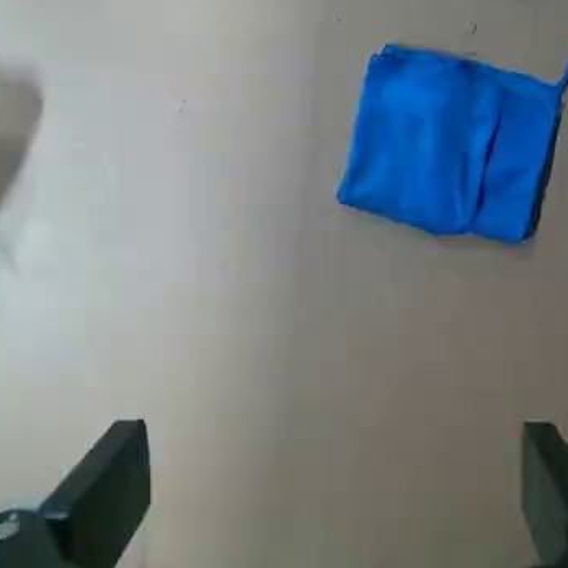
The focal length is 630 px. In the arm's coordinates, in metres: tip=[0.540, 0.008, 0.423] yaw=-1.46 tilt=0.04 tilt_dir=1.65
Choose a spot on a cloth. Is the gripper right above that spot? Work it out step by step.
Cloth: pixel (454, 131)
Going straight down, the gripper lands at: (385, 216)
Gap right in the image ~ 0.061 m
Gap up in the image ~ 0.074 m
Image right, in the arm's axes = (cos(yaw), sin(yaw)) = (cos(-1.46), sin(-1.46)) = (0.111, -0.994)
Image up, in the arm's axes = (-sin(yaw), cos(yaw)) = (0.994, 0.111)
Move = gap right * image right + gap up * image up = 0.061 * (0.111, -0.994) + 0.074 * (0.994, 0.111) = (0.080, -0.052) m
Target = tip + move = (0.540, 0.008) + (0.080, -0.052) = (0.620, -0.044) m
Length of the move = sqrt(0.080**2 + (-0.052)**2) = 0.095 m
Lined up (within 0.02 m)? 0.095 >= 0.02, so no
